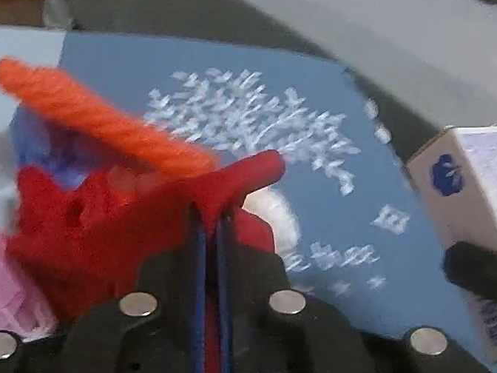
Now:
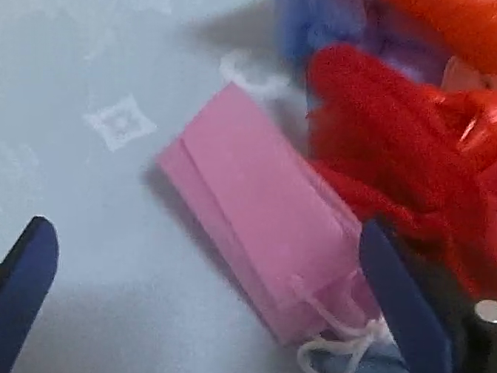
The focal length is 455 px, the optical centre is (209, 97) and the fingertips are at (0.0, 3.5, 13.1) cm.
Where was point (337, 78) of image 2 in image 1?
[24, 187]
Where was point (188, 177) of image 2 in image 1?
out of view
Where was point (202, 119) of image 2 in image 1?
out of view
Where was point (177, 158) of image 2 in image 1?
out of view
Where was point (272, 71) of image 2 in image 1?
[10, 179]
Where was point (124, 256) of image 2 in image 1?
out of view
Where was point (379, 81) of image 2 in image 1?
[44, 189]
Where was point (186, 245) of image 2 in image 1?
out of view
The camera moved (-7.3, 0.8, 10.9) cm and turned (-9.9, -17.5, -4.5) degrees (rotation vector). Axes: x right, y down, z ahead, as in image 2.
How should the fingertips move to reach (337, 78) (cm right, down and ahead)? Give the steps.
Same point in image 1: (24, 187)
Lens distortion: too large to triangulate
Depth: about 15.6 cm
Right of the camera = (x - centre x) * depth / focal length = (337 - 209) * 15.6 / 455 = 4.4 cm
Down from the camera = (y - centre y) * depth / focal length = (78 - 97) * 15.6 / 455 = -0.7 cm
From the fingertips = (right, down, depth) - fingertips = (4.4, -0.7, 15.6) - (0.0, 3.5, 13.1) = (4.4, -4.2, 2.5) cm
Is that point where the fingertips would close? no
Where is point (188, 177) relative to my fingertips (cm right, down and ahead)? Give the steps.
Same point in image 1: out of view, so can't triangulate
Depth: about 15.0 cm
Right of the camera = (x - centre x) * depth / focal length = (188 - 209) * 15.0 / 455 = -0.7 cm
Down from the camera = (y - centre y) * depth / focal length = (177 - 97) * 15.0 / 455 = 2.6 cm
From the fingertips = (right, down, depth) - fingertips = (-0.7, 2.6, 15.0) - (0.0, 3.5, 13.1) = (-0.7, -0.9, 1.9) cm
Is that point where the fingertips would close? no
